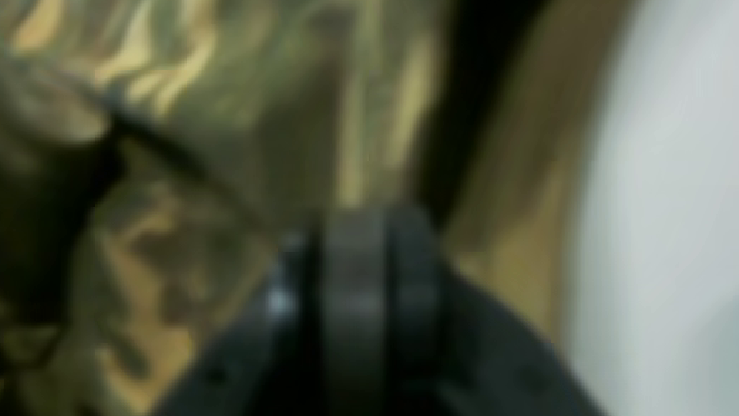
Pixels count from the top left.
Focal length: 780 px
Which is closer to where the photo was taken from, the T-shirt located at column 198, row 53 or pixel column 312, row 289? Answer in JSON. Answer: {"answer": "pixel column 312, row 289"}
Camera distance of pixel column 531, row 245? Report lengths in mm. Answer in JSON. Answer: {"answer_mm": 153}
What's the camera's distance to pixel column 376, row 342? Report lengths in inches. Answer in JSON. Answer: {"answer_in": 3.5}
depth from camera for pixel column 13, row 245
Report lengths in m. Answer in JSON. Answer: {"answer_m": 0.217}
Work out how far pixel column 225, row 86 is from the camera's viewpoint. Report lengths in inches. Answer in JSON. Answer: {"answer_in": 7.7}
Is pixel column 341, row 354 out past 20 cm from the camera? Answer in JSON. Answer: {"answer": false}
